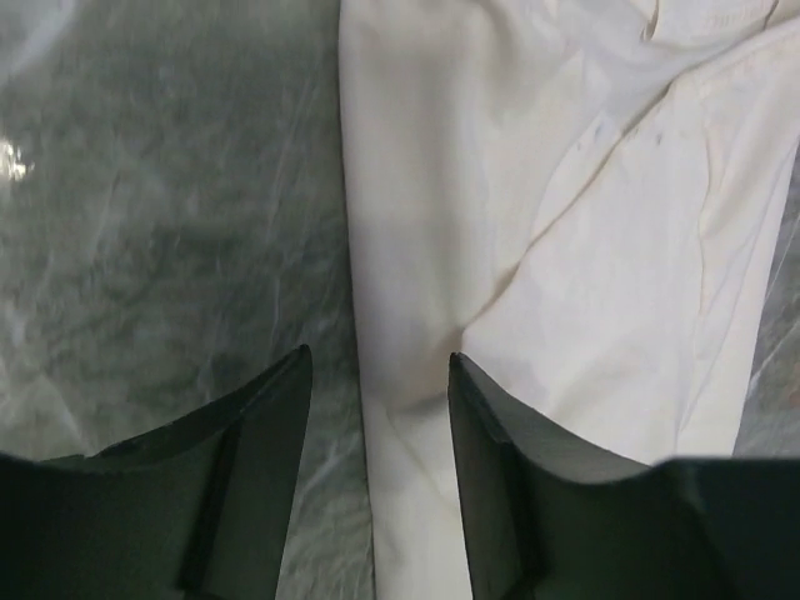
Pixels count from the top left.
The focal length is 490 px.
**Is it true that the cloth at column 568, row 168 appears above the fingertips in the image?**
Yes.

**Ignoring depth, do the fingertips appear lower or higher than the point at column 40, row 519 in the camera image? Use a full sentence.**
The fingertips are higher in the camera image.

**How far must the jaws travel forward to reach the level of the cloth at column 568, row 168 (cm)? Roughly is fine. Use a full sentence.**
The remaining forward travel before the fingers are even with the cloth at column 568, row 168 is 8cm.

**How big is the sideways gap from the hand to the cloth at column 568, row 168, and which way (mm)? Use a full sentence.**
Laterally, the cloth at column 568, row 168 lies away from the gripper tips by 72mm to the right.

